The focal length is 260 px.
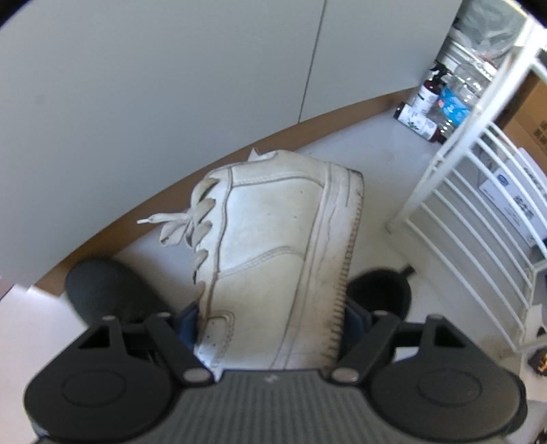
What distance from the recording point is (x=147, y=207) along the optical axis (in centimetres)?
36.2

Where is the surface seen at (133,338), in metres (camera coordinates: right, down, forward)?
(-0.054, 0.037, 0.082)

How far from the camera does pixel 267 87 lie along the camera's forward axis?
1.027ft

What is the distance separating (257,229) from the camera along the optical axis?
136 millimetres

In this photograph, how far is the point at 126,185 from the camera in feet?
0.959

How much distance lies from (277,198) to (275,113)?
292 mm

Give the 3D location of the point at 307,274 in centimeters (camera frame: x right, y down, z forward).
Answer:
(1.6, 1.6, 12.6)

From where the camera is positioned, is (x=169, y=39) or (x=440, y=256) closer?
(x=169, y=39)

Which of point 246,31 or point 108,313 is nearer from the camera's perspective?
point 246,31

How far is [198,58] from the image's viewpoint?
214mm

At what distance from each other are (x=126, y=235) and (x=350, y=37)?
48.9 centimetres

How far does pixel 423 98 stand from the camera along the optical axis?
520 millimetres

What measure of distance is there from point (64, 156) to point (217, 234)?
21.8 centimetres

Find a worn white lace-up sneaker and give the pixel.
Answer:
[274,246]

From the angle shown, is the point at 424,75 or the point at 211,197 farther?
the point at 424,75

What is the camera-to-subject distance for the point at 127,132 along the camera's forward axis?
0.762ft

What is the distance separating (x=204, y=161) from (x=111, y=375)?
0.350 metres

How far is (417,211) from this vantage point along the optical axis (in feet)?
1.498
